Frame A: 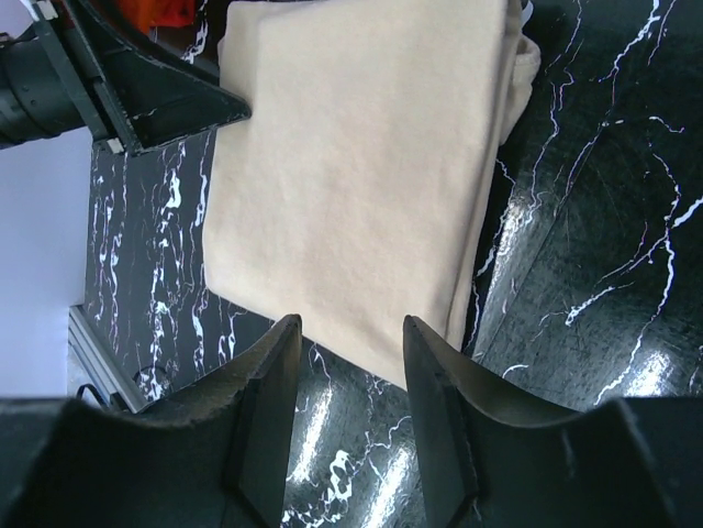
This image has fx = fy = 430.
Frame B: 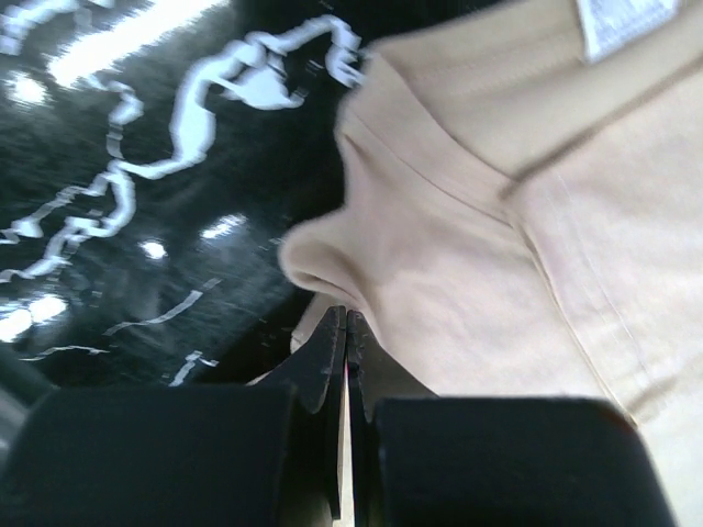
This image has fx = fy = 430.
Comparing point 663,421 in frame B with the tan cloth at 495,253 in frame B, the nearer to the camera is the tan cloth at 495,253 in frame B.
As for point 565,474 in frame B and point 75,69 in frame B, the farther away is point 75,69 in frame B.
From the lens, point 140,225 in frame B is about 0.156 meters away.
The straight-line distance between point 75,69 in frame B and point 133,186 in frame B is 0.038 meters.
